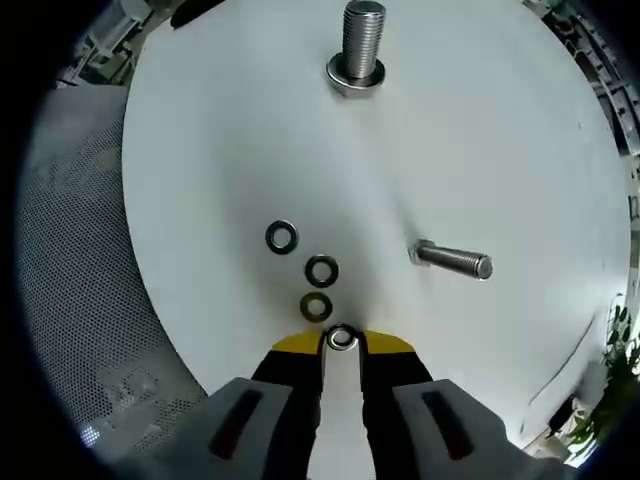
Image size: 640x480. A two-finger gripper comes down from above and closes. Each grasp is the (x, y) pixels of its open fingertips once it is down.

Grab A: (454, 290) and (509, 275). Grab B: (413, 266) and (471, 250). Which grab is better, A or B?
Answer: B

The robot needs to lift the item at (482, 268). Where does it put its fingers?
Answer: [[434, 290], [450, 224]]

